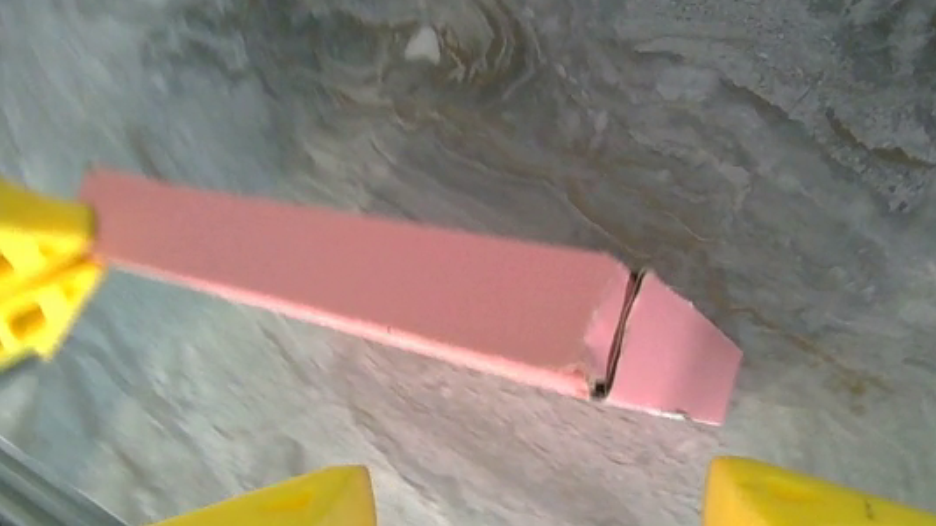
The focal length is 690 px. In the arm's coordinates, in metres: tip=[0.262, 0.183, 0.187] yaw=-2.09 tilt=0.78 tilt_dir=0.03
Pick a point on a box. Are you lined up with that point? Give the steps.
Box: pixel (409, 279)
Going straight down, the gripper lands at: (758, 417)
Gap right in the image ~ -0.051 m
Gap up in the image ~ 0.037 m
Image right, in the arm's axes = (cos(yaw), sin(yaw)) = (cos(-2.09), sin(-2.09)) = (-0.496, -0.868)
Image up, in the arm's axes = (-sin(yaw), cos(yaw)) = (0.868, -0.496)
Move = gap right * image right + gap up * image up = -0.051 * (-0.496, -0.868) + 0.037 * (0.868, -0.496) = (0.057, 0.026) m
Goal = tip + move = (0.262, 0.183) + (0.057, 0.026) = (0.319, 0.209) m
Length of the move = sqrt(0.057**2 + 0.026**2) = 0.063 m
Lined up (within 0.02 m)? 0.063 >= 0.02, so no
